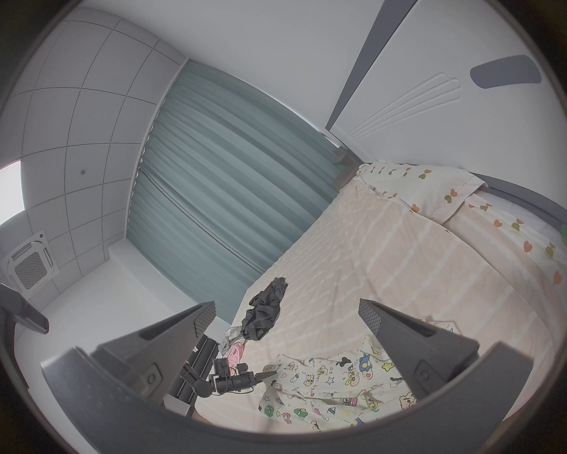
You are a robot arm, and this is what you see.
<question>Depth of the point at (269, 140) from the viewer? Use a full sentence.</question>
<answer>The camera's distance to the point at (269, 140) comes out to 1.5 metres.</answer>
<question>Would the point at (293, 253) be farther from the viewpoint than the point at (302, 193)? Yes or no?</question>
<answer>No.</answer>
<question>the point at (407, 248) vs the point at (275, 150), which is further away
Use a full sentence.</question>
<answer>In terms of distance to the camera, between the point at (407, 248) and the point at (275, 150) the larger belongs to the point at (275, 150).</answer>
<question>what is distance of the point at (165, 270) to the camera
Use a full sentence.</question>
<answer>The depth of the point at (165, 270) is 2.3 metres.</answer>
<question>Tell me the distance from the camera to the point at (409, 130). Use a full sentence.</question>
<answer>The point at (409, 130) lies at roughly 0.4 metres from the camera.</answer>
